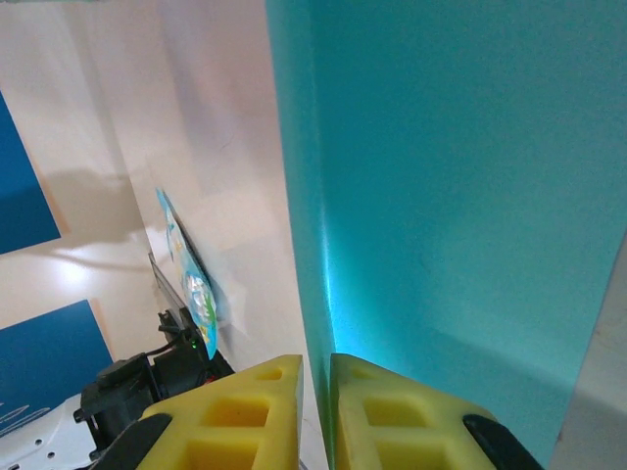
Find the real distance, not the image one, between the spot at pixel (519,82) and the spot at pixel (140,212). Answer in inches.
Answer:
28.3 inches
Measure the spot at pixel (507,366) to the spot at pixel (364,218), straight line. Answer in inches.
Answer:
2.5 inches
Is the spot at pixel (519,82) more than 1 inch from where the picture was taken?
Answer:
yes
